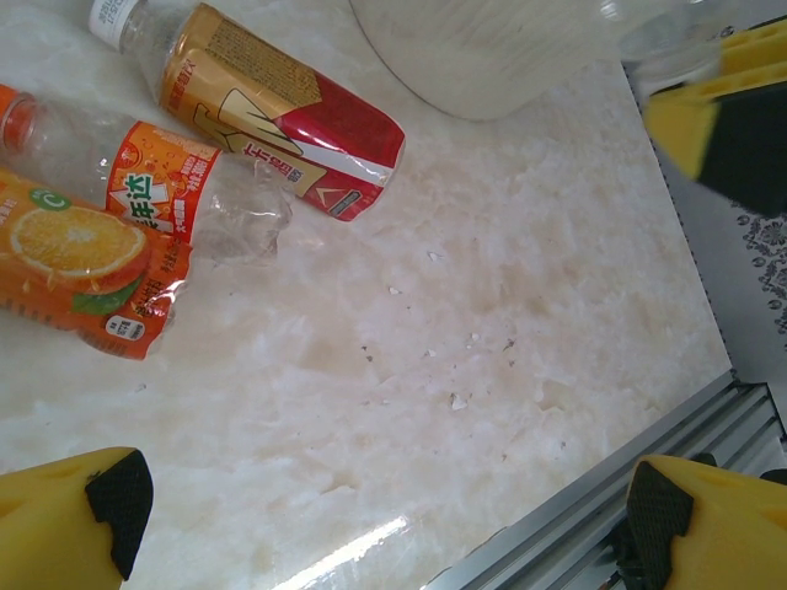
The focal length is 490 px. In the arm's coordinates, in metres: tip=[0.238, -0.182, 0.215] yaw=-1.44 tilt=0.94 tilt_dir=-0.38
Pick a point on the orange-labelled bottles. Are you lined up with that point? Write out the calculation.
Orange-labelled bottles: pixel (87, 257)
Going straight down, the gripper lands at: (176, 465)
Offset right in the image ≈ -0.059 m
Offset up in the image ≈ 0.083 m
Image right, in the arm's axes = (cos(yaw), sin(yaw)) = (cos(-1.44), sin(-1.44)) = (0.130, -0.991)
Image up, in the arm's axes = (-sin(yaw), cos(yaw)) = (0.991, 0.130)
Move = offset right × image right + offset up × image up = -0.059 × (0.130, -0.991) + 0.083 × (0.991, 0.130) = (0.075, 0.069) m
New position = tip + move = (0.238, -0.182) + (0.075, 0.069) = (0.313, -0.113) m
Length of the move = √(0.075² + 0.069²) = 0.102 m
Lined up (within 0.02 m)? 0.102 ≥ 0.02, so no
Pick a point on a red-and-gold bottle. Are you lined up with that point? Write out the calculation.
Red-and-gold bottle: pixel (282, 112)
Going straight down, the gripper lands at: (176, 465)
Offset right in the image ≈ 0.018 m
Offset up in the image ≈ 0.187 m
Image right, in the arm's axes = (cos(yaw), sin(yaw)) = (cos(-1.44), sin(-1.44)) = (0.130, -0.991)
Image up, in the arm's axes = (-sin(yaw), cos(yaw)) = (0.991, 0.130)
Move = offset right × image right + offset up × image up = 0.018 × (0.130, -0.991) + 0.187 × (0.991, 0.130) = (0.188, 0.006) m
New position = tip + move = (0.238, -0.182) + (0.188, 0.006) = (0.426, -0.176) m
Length of the move = √(0.188² + 0.006²) = 0.188 m
Lined up (within 0.02 m)? 0.188 ≥ 0.02, so no
